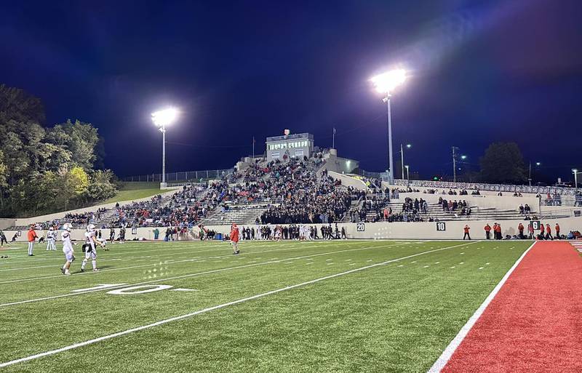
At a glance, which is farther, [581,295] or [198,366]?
[581,295]

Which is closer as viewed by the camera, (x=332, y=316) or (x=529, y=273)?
(x=332, y=316)

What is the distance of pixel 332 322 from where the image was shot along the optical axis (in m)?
6.54

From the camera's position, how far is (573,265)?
14453 mm

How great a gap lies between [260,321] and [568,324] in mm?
4336

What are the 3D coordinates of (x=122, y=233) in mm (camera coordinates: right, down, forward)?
(-18103, 5083, 48531)

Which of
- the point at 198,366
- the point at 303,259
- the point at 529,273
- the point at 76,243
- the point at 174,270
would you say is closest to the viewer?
the point at 198,366

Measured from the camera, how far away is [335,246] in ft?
96.5

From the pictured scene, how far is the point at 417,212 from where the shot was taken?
1676 inches

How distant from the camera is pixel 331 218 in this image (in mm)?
44250

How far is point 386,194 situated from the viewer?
47.9 meters

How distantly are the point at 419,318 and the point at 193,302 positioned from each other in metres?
4.06

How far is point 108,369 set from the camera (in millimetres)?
4527

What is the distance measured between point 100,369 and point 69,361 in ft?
1.71

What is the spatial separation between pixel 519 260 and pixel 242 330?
14.1 meters

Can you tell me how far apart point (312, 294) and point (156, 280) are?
197 inches

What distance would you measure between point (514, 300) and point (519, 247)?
743 inches

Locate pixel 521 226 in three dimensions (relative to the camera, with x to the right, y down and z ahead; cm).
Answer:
(1837, 318, 3591)

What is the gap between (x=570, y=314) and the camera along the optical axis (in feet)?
23.0

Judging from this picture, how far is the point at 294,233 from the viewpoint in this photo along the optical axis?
43.2m

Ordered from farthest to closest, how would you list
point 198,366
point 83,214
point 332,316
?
1. point 83,214
2. point 332,316
3. point 198,366

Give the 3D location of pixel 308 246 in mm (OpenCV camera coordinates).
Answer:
(1142, 3987, 30172)

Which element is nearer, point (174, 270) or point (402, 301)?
point (402, 301)
